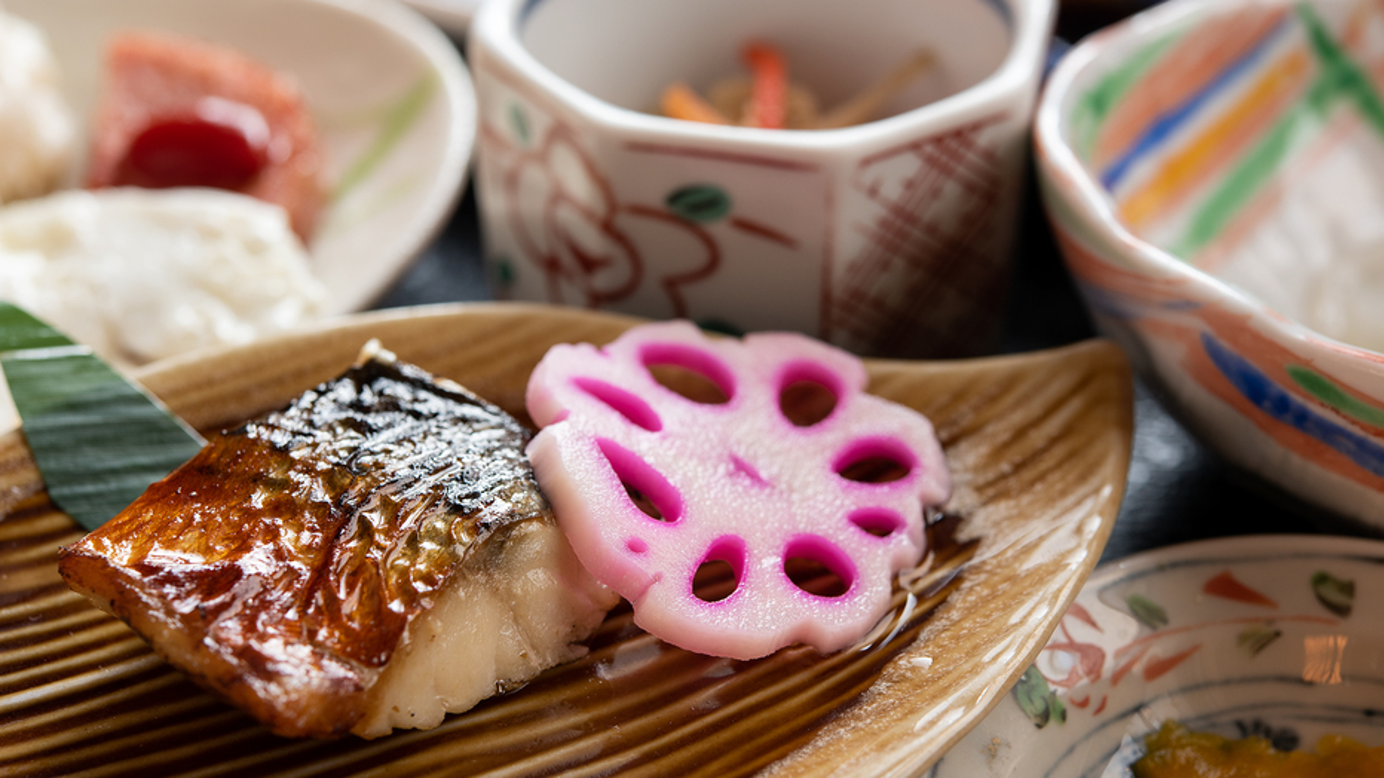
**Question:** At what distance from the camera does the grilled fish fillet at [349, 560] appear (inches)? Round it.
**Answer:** 7 in

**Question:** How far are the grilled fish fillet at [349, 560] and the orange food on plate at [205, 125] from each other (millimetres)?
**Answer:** 125 mm

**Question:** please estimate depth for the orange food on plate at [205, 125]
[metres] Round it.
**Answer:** 0.29 m

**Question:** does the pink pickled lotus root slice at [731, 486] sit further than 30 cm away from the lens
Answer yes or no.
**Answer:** No

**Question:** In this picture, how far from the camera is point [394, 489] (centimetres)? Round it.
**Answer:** 20 cm

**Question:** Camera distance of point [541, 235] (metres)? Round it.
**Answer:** 0.24 m

